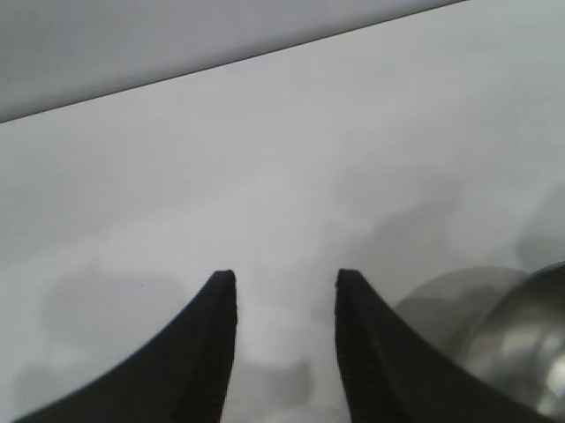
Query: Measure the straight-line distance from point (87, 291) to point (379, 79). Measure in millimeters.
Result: The distance is about 261 mm.
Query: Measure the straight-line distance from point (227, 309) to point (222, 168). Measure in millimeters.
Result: The distance is about 224 mm.
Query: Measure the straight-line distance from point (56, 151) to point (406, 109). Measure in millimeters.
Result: The distance is about 255 mm.
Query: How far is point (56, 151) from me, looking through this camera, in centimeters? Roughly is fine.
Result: Estimated at 30 cm.
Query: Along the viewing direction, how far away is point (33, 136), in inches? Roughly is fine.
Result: The depth is 12 in.
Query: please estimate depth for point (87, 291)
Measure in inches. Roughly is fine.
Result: I'd say 11 in.
